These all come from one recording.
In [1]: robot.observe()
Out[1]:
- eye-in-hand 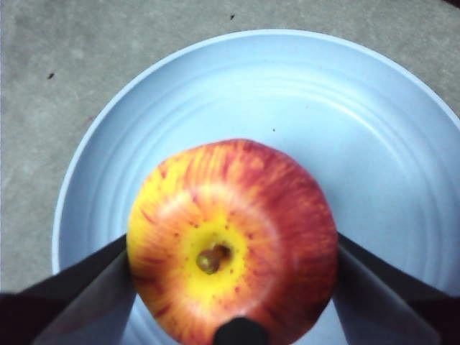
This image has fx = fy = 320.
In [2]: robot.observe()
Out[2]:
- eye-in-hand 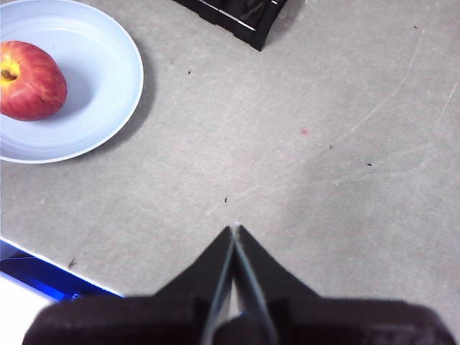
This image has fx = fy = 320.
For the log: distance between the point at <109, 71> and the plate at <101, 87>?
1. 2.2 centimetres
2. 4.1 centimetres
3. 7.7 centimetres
1.
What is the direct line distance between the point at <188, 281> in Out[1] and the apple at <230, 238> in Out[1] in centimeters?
1.6 centimetres
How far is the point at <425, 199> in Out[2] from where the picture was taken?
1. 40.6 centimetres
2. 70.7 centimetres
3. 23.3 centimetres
1.
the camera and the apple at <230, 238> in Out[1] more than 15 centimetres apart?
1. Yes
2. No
2.
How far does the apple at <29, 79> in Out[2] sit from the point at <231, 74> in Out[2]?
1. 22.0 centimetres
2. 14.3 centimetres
1.
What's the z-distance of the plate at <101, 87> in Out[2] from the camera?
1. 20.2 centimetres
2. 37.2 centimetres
2.
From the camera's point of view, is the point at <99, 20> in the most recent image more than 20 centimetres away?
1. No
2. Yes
2.
